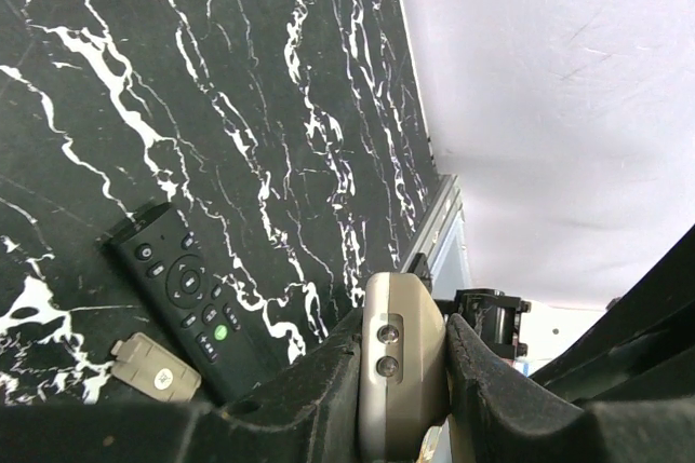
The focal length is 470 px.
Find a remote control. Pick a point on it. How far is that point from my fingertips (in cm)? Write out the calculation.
Where the fingertips would meet: pixel (406, 317), depth ≈ 14.9 cm
Remote control: pixel (154, 245), depth ≈ 23.4 cm
Ahead = object depth - fingertip depth = 23.4 - 14.9 = 8.5 cm
Right of the fingertips ≈ -12.9 cm
Down from the fingertips ≈ -2.6 cm
Straight-line distance = √(ahead² + right² + down²) = √(8.5² + (-12.9)² + (-2.6)²) = 15.7 cm
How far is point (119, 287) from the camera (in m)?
0.232
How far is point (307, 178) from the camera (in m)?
0.381
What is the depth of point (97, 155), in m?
0.220
